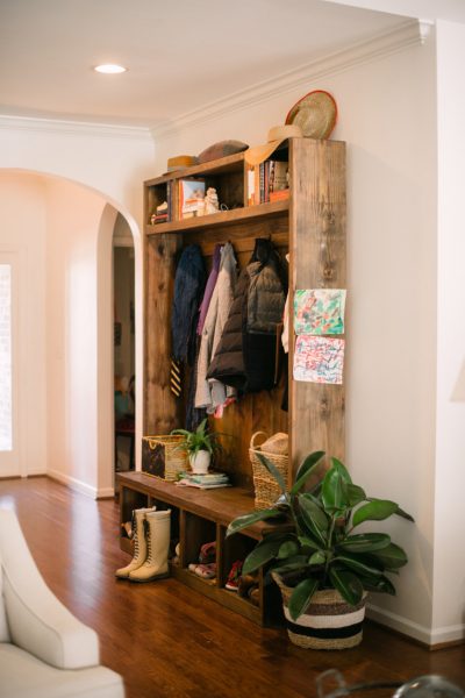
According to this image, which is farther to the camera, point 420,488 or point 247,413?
point 247,413

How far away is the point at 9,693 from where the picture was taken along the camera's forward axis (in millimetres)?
2443

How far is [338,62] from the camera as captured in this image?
4500 mm

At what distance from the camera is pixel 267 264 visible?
4.88 m

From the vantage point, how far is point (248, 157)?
4750mm

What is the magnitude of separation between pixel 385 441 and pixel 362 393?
26 centimetres

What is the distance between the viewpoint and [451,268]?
13.2ft

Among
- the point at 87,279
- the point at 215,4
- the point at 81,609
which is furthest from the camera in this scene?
the point at 87,279

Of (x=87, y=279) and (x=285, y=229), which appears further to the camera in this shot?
(x=87, y=279)

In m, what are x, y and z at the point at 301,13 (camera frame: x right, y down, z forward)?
(0.29, -1.38, 3.91)

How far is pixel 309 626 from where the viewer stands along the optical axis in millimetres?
4023

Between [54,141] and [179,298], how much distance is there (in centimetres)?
133

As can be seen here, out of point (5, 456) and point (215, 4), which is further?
point (5, 456)

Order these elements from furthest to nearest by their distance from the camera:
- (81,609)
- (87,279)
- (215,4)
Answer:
(87,279)
(81,609)
(215,4)

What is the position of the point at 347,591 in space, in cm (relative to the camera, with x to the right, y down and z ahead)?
(47, 99, 387)

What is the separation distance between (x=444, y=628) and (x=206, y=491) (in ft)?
5.36

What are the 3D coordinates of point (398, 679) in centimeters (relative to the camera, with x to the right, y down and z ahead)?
(64, 128, 367)

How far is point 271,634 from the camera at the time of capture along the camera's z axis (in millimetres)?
4246

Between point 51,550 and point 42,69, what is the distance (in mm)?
2845

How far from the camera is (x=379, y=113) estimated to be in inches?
169

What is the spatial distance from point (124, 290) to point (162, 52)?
4.16 m

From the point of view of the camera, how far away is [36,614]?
276cm

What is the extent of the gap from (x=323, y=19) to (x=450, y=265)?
116 centimetres
